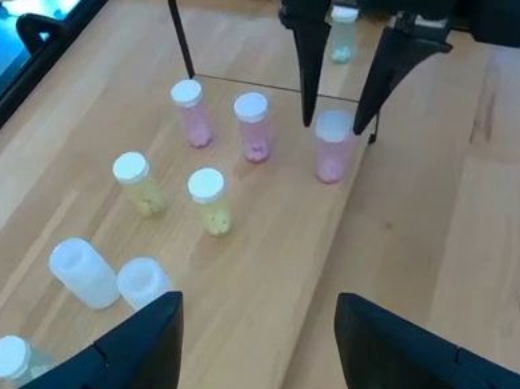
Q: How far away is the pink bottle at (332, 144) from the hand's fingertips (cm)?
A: 24.7
